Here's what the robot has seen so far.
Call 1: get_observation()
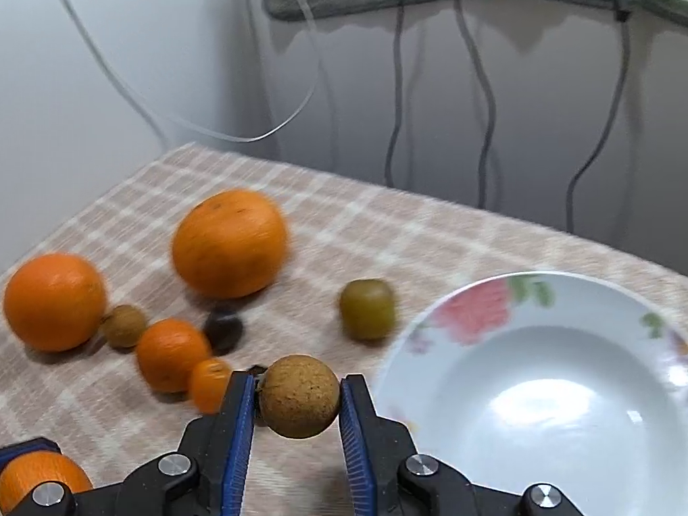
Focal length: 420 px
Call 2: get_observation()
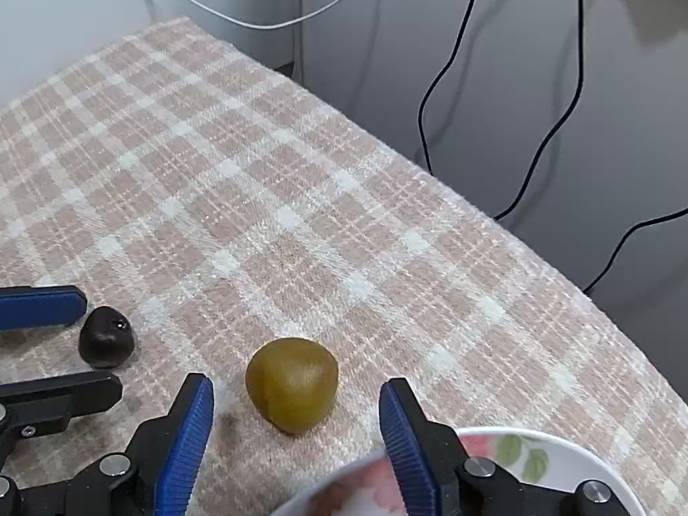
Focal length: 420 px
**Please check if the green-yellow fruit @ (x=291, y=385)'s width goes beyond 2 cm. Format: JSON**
{"result": true}

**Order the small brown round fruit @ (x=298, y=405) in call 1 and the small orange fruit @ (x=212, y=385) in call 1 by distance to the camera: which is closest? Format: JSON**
{"result": "small brown round fruit"}

